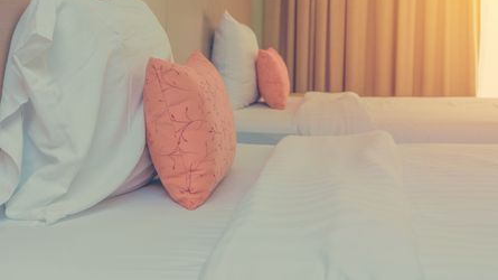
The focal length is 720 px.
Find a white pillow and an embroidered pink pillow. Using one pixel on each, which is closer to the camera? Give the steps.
White pillow: at (236, 61), depth: about 326.4 cm
Embroidered pink pillow: at (188, 128), depth: about 197.6 cm
Comparison: 197.6 < 326.4
Closer: embroidered pink pillow
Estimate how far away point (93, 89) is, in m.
1.928
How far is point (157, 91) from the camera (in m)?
1.992
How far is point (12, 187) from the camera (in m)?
1.845
